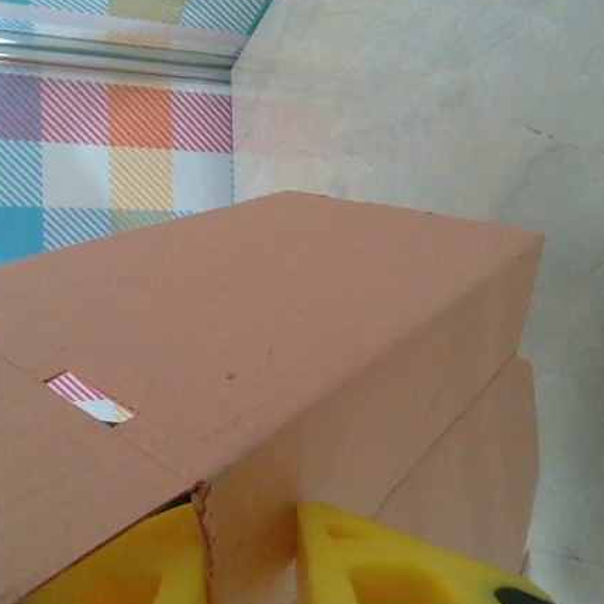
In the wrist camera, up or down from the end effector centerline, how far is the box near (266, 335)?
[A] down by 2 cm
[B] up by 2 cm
B
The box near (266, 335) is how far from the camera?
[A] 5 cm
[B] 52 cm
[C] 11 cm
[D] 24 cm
C
